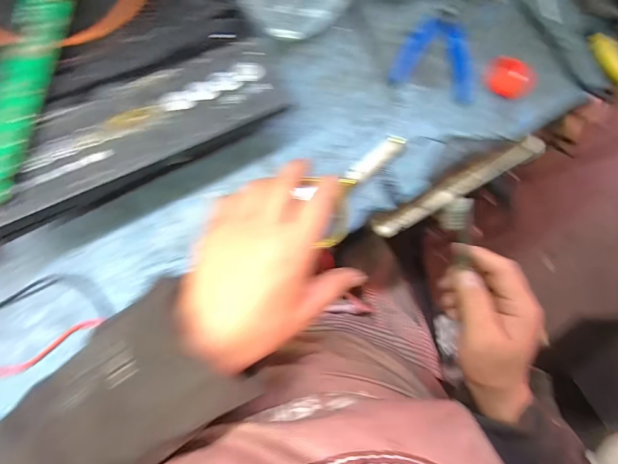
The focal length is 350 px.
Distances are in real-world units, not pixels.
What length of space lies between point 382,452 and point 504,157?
0.325 m

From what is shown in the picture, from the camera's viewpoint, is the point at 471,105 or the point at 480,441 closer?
the point at 480,441

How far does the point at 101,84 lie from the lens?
287mm

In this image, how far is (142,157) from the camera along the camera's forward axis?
0.284 m

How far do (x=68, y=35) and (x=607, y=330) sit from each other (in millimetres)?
1423

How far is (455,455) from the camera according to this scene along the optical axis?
0.730 ft

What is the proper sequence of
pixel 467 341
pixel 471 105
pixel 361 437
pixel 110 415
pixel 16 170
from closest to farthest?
pixel 110 415
pixel 361 437
pixel 16 170
pixel 467 341
pixel 471 105

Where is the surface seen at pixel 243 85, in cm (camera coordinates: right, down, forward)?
(-5.7, -12.6, 30.1)

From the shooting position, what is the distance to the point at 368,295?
0.544 m

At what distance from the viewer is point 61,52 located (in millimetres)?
280

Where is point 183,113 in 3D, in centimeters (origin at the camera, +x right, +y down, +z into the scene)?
(-10.5, -10.0, 29.2)

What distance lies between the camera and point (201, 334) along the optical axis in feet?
0.736

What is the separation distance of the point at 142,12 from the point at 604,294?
1466 mm

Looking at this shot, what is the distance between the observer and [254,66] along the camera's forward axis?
30.5 cm

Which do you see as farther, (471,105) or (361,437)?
(471,105)

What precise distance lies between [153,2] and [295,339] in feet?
1.121

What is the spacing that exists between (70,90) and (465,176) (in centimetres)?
38.3

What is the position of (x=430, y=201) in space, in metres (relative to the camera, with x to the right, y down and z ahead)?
(0.131, -0.033, 0.375)

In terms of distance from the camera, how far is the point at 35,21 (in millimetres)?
280

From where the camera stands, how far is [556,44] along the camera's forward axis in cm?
38.4

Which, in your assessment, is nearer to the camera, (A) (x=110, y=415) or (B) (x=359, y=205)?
(A) (x=110, y=415)

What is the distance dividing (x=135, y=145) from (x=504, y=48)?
392 mm

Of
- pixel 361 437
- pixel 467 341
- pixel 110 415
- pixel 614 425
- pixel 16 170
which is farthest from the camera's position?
pixel 614 425
